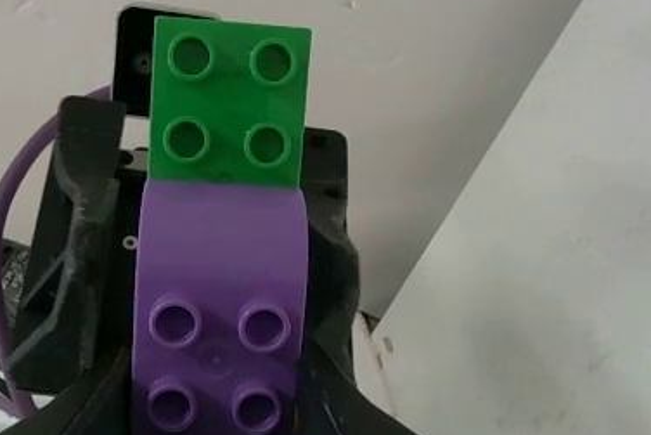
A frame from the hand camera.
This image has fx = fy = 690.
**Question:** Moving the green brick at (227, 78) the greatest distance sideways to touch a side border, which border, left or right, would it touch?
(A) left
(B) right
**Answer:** (B)

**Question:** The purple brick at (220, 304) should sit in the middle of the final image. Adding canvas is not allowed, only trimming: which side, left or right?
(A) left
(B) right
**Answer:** (B)

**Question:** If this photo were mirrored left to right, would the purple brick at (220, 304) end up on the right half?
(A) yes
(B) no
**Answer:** (A)

